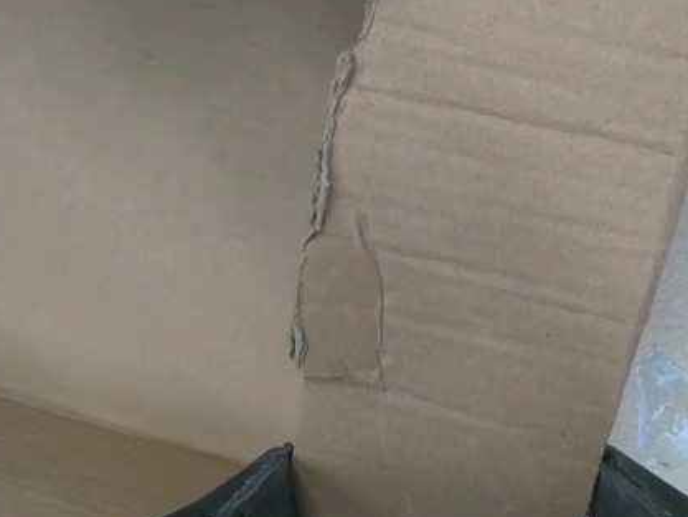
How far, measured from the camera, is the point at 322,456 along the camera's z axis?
13.4 centimetres

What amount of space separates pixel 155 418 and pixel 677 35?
18.0 centimetres

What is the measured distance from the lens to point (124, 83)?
8.39 inches

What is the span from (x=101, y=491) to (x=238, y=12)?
0.135 metres

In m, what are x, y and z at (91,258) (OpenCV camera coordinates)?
(-0.073, 0.001, 0.226)

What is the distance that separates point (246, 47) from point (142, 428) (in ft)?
0.384

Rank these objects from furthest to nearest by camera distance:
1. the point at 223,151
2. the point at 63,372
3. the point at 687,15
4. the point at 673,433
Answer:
the point at 63,372
the point at 223,151
the point at 673,433
the point at 687,15

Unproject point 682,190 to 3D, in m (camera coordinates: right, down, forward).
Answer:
(0.057, -0.012, 0.116)

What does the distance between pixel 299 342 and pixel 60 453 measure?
123 millimetres

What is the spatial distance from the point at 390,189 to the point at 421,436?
0.148ft

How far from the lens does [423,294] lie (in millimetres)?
126

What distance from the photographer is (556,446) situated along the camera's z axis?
12.4cm

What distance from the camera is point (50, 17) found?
8.61 inches

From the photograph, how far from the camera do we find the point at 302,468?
13.5cm

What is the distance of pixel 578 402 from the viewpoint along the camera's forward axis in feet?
0.400

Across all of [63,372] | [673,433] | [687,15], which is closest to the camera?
[687,15]

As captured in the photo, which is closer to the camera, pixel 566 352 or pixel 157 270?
pixel 566 352

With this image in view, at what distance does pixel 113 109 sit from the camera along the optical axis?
21.6 centimetres

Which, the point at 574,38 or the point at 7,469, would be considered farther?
the point at 7,469

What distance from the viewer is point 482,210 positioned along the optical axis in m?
0.122

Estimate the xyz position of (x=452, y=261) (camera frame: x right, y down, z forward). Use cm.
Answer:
(1.9, 0.1, 12.4)

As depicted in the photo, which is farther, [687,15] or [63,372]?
[63,372]

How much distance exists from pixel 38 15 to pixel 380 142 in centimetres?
14.0
